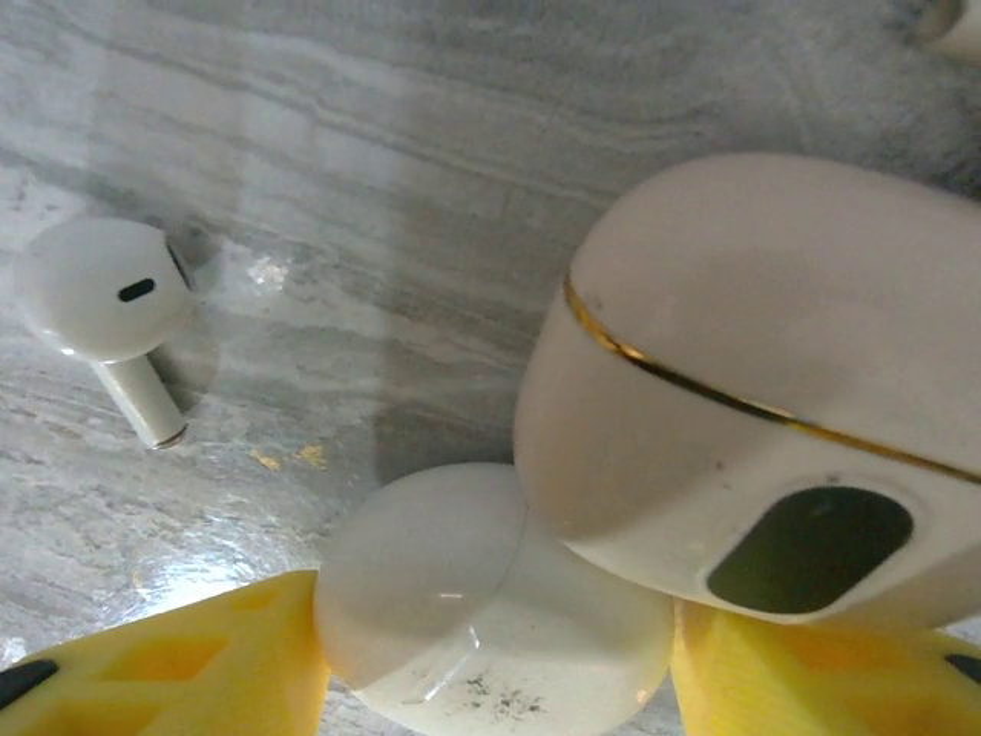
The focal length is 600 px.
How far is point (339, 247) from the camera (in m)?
0.07
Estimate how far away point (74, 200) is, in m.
0.07
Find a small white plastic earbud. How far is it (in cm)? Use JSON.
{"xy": [100, 282], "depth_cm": 6.2}
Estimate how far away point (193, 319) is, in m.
0.07
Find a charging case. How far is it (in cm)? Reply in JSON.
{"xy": [747, 422], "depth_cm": 5.2}
